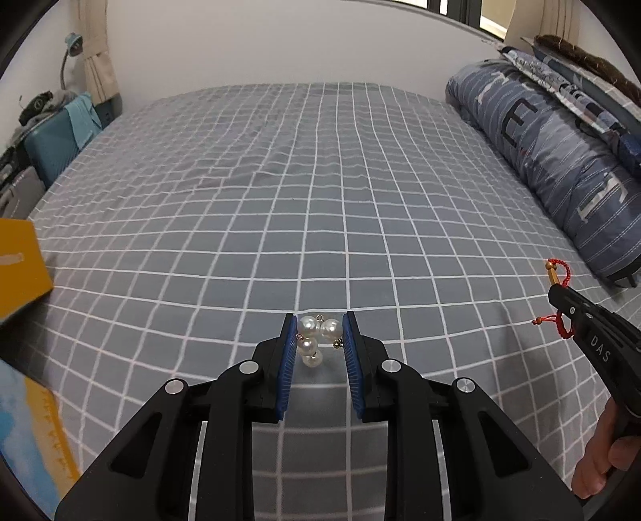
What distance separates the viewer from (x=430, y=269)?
0.270 meters

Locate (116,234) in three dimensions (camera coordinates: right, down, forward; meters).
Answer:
(-0.317, -0.045, 0.287)

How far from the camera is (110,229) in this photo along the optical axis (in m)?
0.296

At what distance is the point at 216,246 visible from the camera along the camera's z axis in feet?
0.918

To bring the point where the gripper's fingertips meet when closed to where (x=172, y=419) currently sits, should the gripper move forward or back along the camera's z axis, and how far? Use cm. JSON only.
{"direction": "back", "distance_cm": 8.4}

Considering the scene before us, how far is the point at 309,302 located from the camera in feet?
0.766

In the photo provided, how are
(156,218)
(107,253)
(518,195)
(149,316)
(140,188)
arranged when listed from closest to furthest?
(149,316) < (107,253) < (156,218) < (140,188) < (518,195)

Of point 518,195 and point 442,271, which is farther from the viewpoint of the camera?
point 518,195

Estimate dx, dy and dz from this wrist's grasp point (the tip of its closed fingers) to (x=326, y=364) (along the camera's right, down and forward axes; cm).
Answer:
(0.6, 4.8, 6.0)

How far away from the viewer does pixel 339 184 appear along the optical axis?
0.385m

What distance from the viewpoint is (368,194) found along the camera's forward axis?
371 millimetres

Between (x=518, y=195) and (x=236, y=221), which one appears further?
(x=518, y=195)

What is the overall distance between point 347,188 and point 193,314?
0.291 metres

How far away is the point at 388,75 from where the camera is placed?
693 mm

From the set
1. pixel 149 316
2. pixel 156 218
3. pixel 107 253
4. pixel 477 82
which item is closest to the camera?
pixel 149 316

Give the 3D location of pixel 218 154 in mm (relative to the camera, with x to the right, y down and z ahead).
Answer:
(-211, -231, 454)

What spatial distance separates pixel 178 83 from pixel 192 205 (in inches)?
31.72

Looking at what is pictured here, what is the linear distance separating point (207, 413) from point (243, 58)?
3.315ft

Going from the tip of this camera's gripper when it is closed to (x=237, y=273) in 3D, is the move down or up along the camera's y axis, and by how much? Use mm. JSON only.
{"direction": "up", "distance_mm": 23}

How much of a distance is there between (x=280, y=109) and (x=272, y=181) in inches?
15.39

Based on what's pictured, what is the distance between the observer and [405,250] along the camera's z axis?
28.9 centimetres

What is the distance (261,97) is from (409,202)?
614mm

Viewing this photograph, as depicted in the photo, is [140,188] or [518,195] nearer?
[140,188]

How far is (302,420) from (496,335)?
8.35 inches

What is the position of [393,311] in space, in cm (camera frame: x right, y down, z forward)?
(7.2, 4.6, 22.9)

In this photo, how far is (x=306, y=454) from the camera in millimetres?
139

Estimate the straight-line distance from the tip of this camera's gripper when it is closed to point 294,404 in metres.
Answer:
0.084
